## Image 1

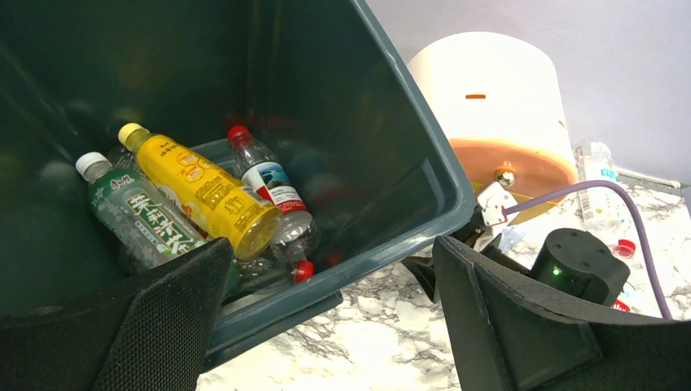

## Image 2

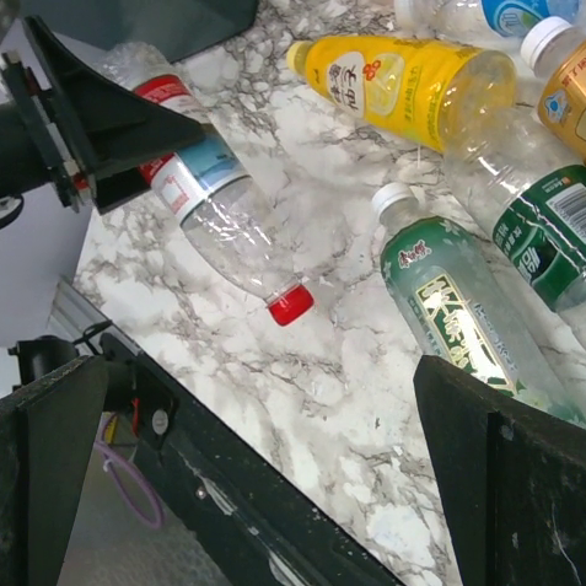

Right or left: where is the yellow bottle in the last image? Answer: right
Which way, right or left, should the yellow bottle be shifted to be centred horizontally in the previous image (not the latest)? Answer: right
